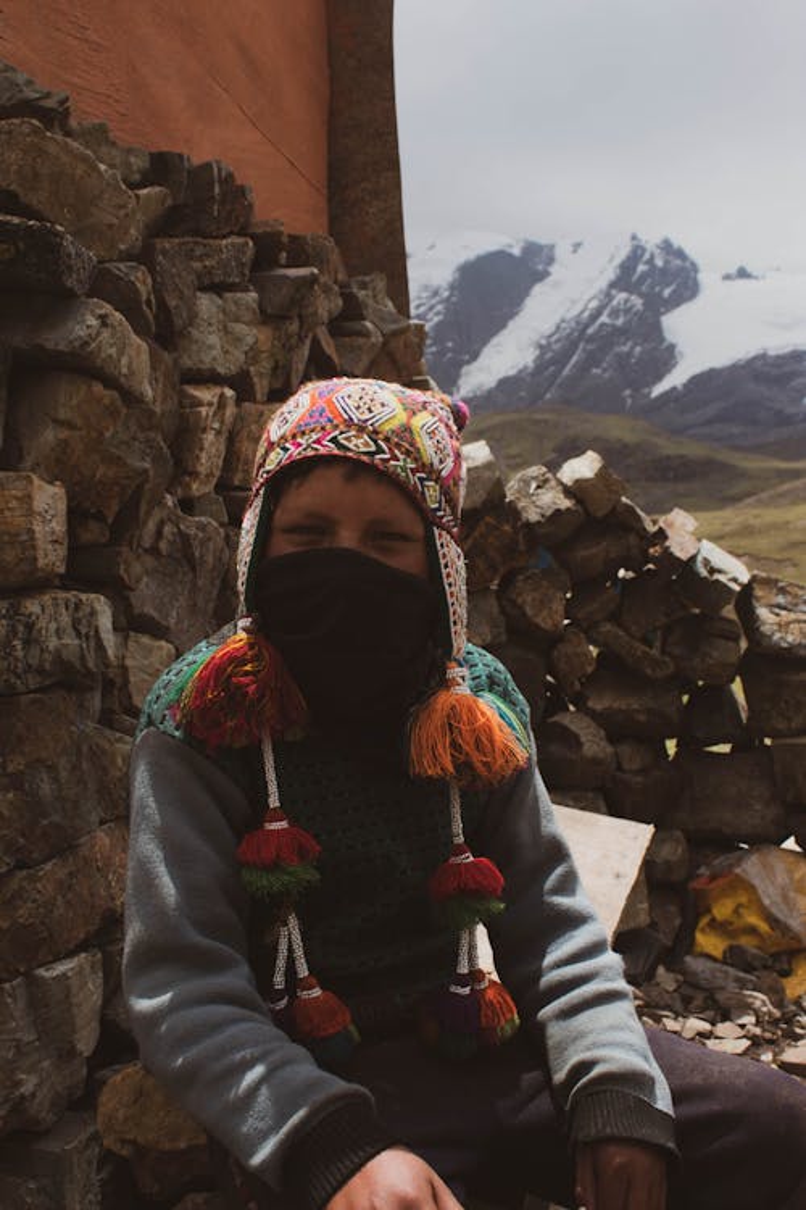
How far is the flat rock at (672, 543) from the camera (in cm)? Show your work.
Edge pixels: (675, 507), (675, 570)
Actual span ≈ 33.9 cm
Span in pixels = 570 − 507 = 63 px
Focal length ≈ 850 px
Depth = focal length × actual span ÷ span in pixels = 850 × 33.9 ÷ 63 = 457.4 cm
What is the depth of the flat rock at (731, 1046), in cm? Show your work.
Edge pixels: (706, 1046), (751, 1045)
Actual span ≈ 18.5 cm
Span in pixels = √((751 − 706)² + (1046 − 1045)²) = 45 px
Depth = focal length × actual span ÷ span in pixels = 850 × 18.5 ÷ 45 = 349.4 cm
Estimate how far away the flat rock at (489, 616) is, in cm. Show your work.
Edge pixels: (482, 591), (489, 650)
Actual span ≈ 31.2 cm
Span in pixels = √((489 − 482)² + (650 − 591)²) = 59 px
Depth = focal length × actual span ÷ span in pixels = 850 × 31.2 ÷ 59 = 449.5 cm
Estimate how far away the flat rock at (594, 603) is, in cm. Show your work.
Edge pixels: (567, 616), (620, 590)
Actual span ≈ 32.3 cm
Span in pixels = √((620 − 567)² + (616 − 590)²) = 59 px
Depth = focal length × actual span ÷ span in pixels = 850 × 32.3 ÷ 59 = 465.3 cm
